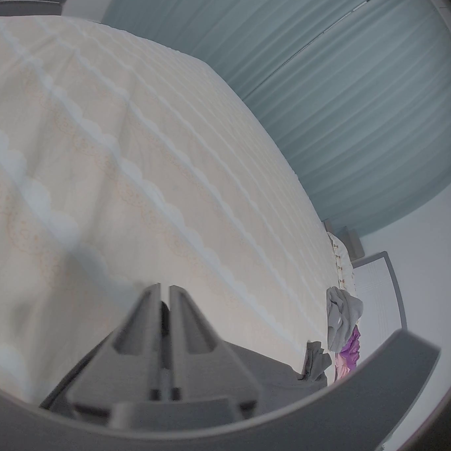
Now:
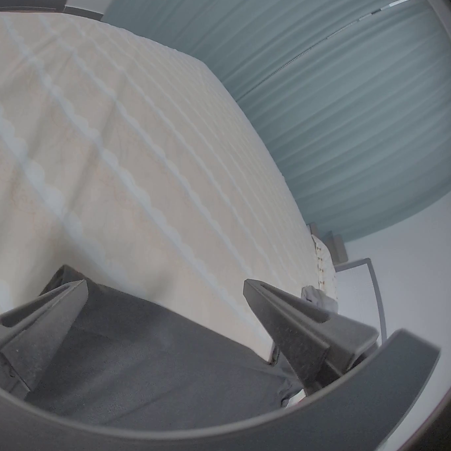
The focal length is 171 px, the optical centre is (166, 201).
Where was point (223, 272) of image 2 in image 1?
[262, 289]
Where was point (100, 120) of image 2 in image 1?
[114, 124]
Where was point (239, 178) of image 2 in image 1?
[262, 182]
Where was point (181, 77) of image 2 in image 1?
[189, 77]
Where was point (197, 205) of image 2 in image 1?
[230, 217]
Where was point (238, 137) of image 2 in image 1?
[252, 137]
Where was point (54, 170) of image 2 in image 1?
[62, 191]
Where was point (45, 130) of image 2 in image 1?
[47, 139]
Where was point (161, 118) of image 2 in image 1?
[179, 120]
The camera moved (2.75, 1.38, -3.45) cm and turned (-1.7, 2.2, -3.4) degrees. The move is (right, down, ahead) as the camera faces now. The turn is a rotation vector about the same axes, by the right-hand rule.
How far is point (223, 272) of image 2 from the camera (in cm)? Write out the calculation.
In image 1: (262, 289)
Lens distortion: too large to triangulate
Depth ≈ 23.8 cm
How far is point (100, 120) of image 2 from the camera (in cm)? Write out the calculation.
In image 1: (114, 124)
Lens distortion: too large to triangulate
Depth ≈ 19.3 cm
